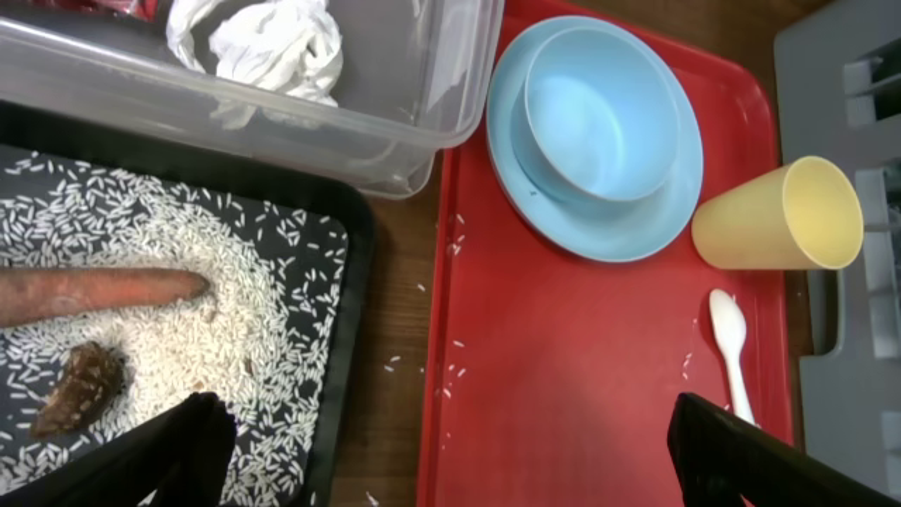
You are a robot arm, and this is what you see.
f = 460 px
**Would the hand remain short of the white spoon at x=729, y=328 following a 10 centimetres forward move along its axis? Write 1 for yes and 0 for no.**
1

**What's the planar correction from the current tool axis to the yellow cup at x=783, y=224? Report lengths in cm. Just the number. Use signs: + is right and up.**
+21.2, -3.7

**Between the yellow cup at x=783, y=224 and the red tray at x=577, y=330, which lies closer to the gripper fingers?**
red tray

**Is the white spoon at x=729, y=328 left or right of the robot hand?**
right

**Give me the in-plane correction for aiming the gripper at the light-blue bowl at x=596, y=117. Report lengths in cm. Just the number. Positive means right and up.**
+11.2, +1.3

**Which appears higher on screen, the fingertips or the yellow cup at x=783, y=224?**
the yellow cup at x=783, y=224

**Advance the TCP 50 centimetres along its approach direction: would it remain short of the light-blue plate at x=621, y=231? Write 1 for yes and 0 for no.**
0

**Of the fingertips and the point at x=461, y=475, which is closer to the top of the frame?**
the fingertips

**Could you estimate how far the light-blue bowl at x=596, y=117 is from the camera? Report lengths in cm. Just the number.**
35.0

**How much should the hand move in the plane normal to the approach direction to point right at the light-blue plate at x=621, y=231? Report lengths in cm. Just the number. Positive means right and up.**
+12.7, -6.1

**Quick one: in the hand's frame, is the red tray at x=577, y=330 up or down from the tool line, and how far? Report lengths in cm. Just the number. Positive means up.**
-11.6

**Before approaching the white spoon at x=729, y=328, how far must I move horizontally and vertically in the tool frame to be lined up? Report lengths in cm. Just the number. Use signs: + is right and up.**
+21.9, -13.6

